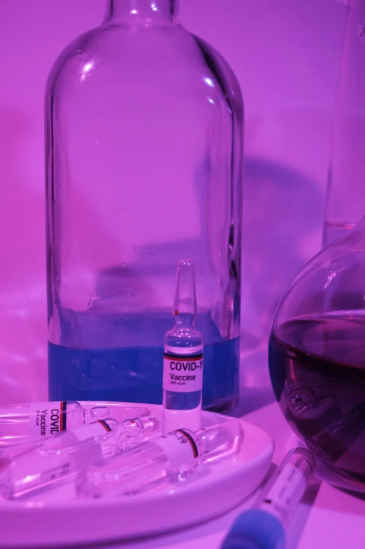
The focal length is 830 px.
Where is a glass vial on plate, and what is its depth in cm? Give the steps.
Location: (183, 356)
Edges: (179, 428), (186, 260)
Size in pixels = √((186 - 179)² + (428 - 260)²) = 168 px
True size ≈ 6.3 cm
Distance from the camera = focal length × true size / size in pixels = 830 × 6.3 / 168 = 31.1 cm
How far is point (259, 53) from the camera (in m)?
0.428
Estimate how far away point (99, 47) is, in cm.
34.4
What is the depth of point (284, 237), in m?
0.431
